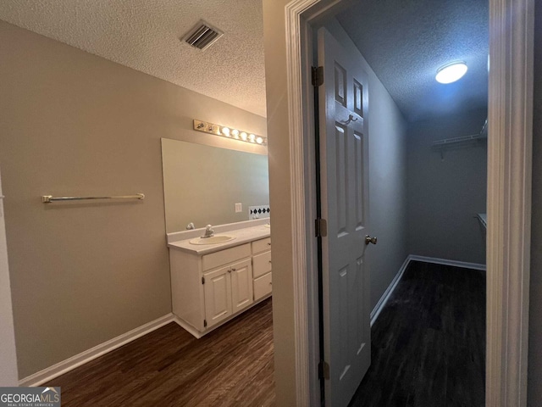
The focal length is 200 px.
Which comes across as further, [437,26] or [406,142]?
[406,142]

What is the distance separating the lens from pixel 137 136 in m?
1.89

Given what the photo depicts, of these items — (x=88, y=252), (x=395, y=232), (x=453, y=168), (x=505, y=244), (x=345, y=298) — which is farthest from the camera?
(x=453, y=168)

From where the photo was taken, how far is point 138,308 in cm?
189

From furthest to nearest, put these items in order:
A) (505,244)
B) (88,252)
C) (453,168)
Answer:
(453,168)
(88,252)
(505,244)

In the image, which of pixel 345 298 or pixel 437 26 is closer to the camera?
pixel 345 298

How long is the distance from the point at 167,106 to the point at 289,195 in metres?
1.89

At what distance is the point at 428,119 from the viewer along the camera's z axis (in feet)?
10.8

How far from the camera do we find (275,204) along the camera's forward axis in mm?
1002

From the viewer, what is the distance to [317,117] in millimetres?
1004

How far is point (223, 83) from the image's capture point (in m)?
2.15

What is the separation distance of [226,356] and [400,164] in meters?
3.22

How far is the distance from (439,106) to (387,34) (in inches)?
83.1

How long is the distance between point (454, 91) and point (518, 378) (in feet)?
10.0

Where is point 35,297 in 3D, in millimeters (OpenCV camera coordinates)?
(-1659, 658, 1413)

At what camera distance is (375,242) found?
1356 millimetres

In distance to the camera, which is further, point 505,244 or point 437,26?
point 437,26

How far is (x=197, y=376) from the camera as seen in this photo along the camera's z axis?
144cm

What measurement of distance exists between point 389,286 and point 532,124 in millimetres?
2448

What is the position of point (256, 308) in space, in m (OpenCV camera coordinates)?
(-0.17, 1.20, 2.31)

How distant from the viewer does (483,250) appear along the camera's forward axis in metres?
2.99

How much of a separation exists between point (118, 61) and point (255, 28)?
1244 millimetres

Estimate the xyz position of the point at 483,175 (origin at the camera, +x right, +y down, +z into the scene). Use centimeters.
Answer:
(313, -42, 296)
